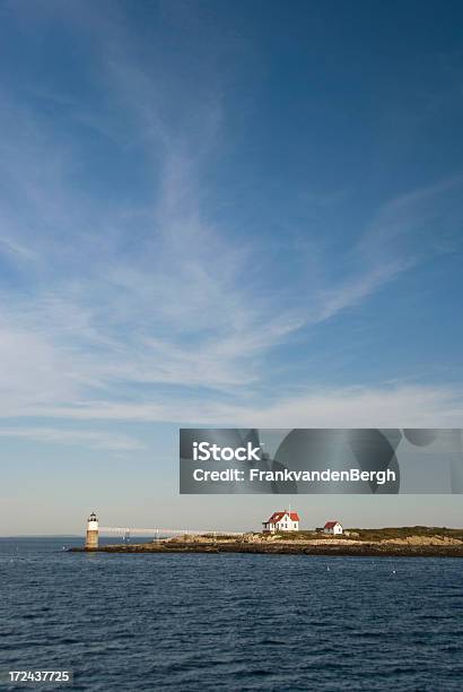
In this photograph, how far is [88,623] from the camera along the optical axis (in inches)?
1991

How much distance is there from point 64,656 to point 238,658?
10.8 meters

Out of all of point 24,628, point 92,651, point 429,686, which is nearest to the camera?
point 429,686

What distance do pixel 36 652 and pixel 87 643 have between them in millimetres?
3863

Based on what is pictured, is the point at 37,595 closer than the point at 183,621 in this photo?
No

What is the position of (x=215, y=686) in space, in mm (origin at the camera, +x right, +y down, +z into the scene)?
(-851, 17704, 32094)

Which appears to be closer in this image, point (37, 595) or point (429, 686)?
point (429, 686)

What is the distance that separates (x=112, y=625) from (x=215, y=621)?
8587mm

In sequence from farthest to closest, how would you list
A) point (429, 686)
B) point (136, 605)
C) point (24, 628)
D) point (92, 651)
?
point (136, 605) → point (24, 628) → point (92, 651) → point (429, 686)

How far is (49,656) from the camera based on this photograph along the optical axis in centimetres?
3859

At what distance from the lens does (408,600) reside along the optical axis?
66250 mm

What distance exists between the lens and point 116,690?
30891mm

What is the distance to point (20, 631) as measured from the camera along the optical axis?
47.0 m

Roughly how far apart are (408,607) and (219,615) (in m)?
19.8

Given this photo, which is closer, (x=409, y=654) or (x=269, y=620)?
(x=409, y=654)

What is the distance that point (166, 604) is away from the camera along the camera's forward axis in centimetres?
6231

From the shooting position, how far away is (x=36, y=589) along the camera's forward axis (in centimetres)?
7756

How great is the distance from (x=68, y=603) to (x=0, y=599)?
9003 millimetres

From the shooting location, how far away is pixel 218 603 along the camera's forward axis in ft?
207

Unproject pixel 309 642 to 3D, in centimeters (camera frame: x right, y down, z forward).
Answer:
(553, 2089, 4350)

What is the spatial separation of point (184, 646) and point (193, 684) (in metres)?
9.78

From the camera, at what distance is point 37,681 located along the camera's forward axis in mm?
32562

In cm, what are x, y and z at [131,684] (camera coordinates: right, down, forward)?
(-518, 1754, 3200)
